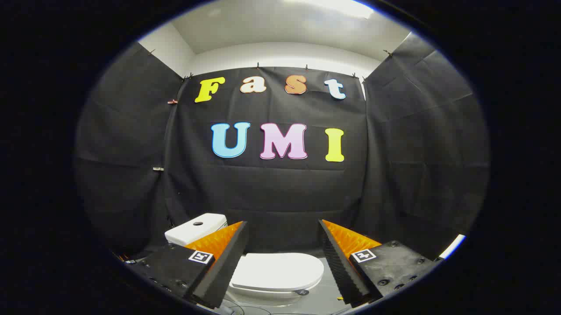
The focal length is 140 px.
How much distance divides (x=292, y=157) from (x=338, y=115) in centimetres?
59.9

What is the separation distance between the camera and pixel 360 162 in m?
1.047

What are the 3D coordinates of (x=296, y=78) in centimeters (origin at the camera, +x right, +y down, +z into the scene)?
(12.1, -96.5, 118.6)

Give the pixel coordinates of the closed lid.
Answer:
[276,270]

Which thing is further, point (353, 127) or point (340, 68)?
point (340, 68)

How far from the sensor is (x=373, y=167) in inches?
38.49

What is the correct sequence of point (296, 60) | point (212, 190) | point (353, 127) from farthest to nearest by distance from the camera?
point (296, 60) > point (353, 127) > point (212, 190)

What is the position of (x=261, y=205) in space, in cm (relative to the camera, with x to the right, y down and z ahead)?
(-15.5, 33.4, 94.8)

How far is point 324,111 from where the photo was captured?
1112 millimetres

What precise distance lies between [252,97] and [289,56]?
3.160 feet

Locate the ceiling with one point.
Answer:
(280, 26)

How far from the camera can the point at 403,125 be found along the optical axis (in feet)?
2.382

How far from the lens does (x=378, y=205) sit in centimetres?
86.5

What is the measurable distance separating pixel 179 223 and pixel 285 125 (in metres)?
1.258

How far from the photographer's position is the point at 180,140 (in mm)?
943

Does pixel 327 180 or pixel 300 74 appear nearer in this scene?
pixel 327 180

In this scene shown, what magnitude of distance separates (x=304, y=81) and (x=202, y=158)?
122.4cm

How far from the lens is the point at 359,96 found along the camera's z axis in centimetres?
119.2

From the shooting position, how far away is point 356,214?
101.1 centimetres
